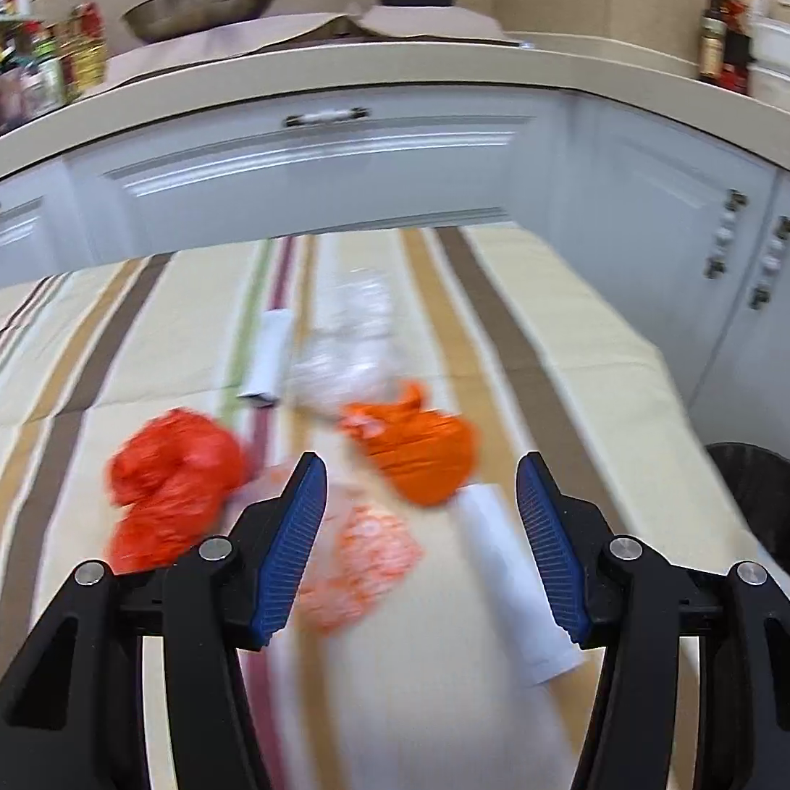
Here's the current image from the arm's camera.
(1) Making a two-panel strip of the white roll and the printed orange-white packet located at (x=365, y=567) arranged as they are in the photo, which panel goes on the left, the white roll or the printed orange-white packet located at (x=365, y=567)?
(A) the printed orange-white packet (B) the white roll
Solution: A
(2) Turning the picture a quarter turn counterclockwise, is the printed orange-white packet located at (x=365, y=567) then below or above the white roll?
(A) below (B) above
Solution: A
